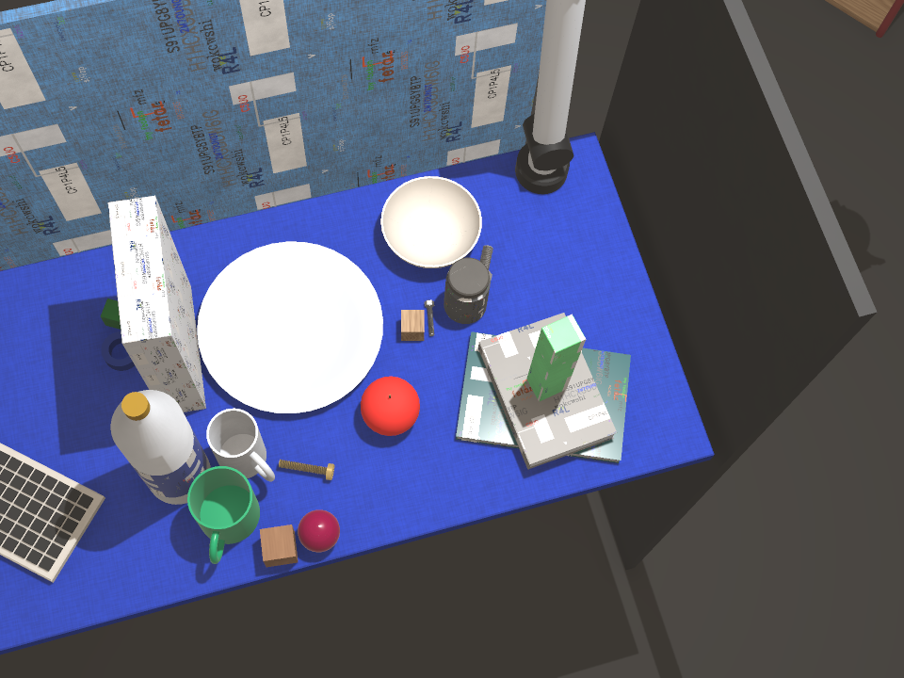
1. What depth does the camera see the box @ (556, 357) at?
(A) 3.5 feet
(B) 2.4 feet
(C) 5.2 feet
(C)
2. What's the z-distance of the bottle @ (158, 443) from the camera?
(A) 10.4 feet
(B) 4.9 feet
(B)
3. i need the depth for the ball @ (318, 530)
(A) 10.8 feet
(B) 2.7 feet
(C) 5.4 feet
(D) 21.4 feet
(C)
